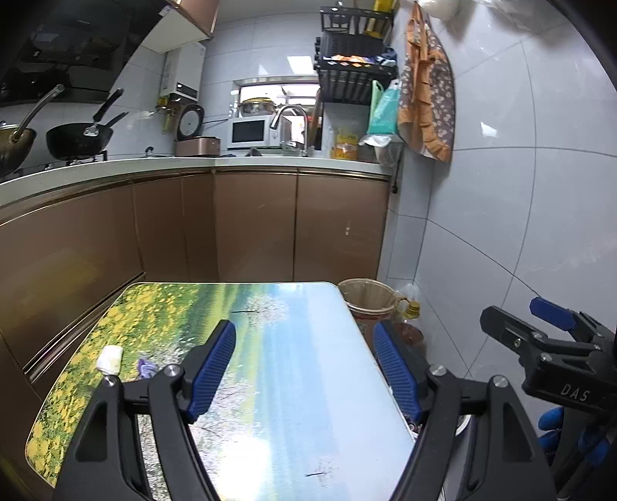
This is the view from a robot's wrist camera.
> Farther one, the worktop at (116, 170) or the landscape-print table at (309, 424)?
worktop
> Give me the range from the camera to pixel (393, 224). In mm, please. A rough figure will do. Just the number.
1021
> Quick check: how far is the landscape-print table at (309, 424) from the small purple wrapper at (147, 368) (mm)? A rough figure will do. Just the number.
248
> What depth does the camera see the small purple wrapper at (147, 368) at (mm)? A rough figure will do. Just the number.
270
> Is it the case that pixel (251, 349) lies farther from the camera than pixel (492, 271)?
No
